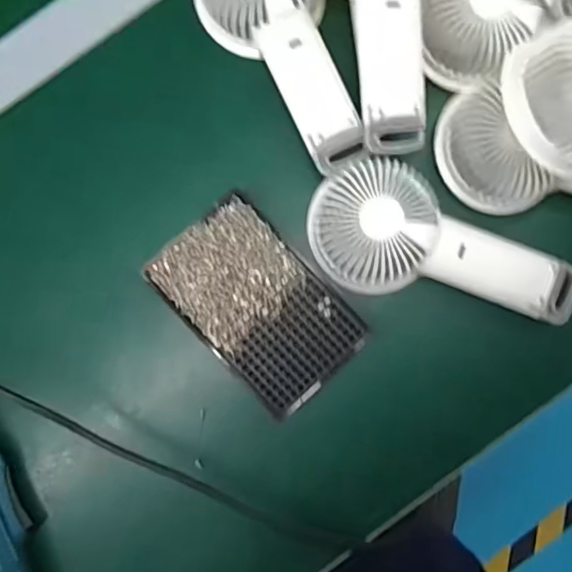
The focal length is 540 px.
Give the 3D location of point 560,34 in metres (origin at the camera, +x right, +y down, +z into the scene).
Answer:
(0.159, -0.145, 0.315)

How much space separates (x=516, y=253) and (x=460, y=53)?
5.31 inches

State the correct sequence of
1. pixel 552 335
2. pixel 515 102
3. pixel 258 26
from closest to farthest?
pixel 515 102, pixel 258 26, pixel 552 335

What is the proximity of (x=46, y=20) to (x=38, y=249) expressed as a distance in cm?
16.5

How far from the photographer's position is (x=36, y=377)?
1.326ft

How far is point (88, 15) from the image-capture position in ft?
1.346

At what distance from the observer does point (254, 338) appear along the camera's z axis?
14.46 inches

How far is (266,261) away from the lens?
1.188ft

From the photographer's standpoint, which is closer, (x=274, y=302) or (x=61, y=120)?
(x=274, y=302)

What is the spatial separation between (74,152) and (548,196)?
0.348 m

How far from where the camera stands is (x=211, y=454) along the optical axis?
1.390ft

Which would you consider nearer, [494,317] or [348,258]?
[348,258]

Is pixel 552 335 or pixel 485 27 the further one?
pixel 552 335

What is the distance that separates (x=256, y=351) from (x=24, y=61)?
27.3 cm

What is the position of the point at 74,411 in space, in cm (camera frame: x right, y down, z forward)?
(-16.3, 9.8, 41.7)

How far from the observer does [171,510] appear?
0.408m

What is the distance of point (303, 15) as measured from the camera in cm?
36.0

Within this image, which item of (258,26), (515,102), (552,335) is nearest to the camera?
(515,102)

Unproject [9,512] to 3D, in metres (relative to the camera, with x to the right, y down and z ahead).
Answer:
(-0.181, 0.149, 0.351)

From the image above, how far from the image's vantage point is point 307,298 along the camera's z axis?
14.45 inches

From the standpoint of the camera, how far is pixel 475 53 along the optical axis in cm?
35.2

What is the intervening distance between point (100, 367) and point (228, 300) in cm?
13.8

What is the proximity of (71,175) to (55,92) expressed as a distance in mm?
59
